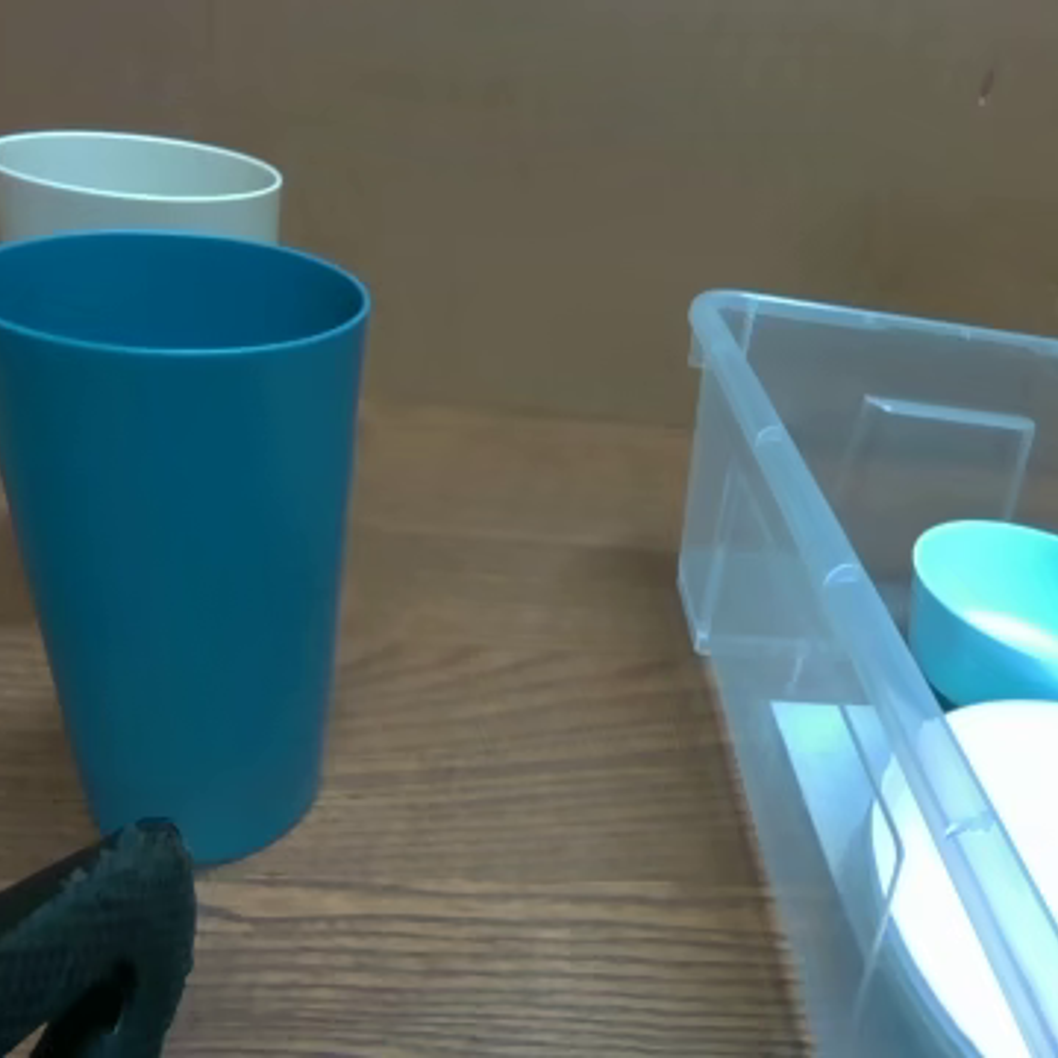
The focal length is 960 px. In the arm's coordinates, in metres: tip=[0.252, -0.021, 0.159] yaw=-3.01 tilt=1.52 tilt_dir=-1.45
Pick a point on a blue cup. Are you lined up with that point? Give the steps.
Blue cup: at (168, 530)
Going straight down, the gripper lands: below the picture
Error right in the picture ≈ -0.107 m
Error up in the picture ≈ 0.124 m
Picture right, in the arm's axes = (cos(yaw), sin(yaw)) = (cos(-3.01), sin(-3.01)) = (-0.991, -0.131)
Picture up, in the arm's axes = (-sin(yaw), cos(yaw)) = (0.131, -0.991)
Move = error right × picture right + error up × picture up = -0.107 × (-0.991, -0.131) + 0.124 × (0.131, -0.991) = (0.122, -0.109) m
New position = tip + move = (0.252, -0.021) + (0.122, -0.109) = (0.374, -0.130) m
Distance to move = √(0.122² + (-0.109)²) = 0.164 m
Lined up (within 0.02 m)? 0.164 ≥ 0.02, so no
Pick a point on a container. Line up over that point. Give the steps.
Container: at (797, 630)
Going straight down, the gripper lands: below the picture
Error right in the picture ≈ 0.056 m
Error up in the picture ≈ 0.175 m
Picture right, in the arm's axes = (cos(yaw), sin(yaw)) = (cos(-3.01), sin(-3.01)) = (-0.991, -0.131)
Picture up, in the arm's axes = (-sin(yaw), cos(yaw)) = (0.131, -0.991)
Move = error right × picture right + error up × picture up = 0.056 × (-0.991, -0.131) + 0.175 × (0.131, -0.991) = (-0.033, -0.181) m
New position = tip + move = (0.252, -0.021) + (-0.033, -0.181) = (0.219, -0.202) m
Distance to move = √((-0.033)² + (-0.181)²) = 0.184 m
Lined up already (within 0.02 m)? 0.184 ≥ 0.02, so no
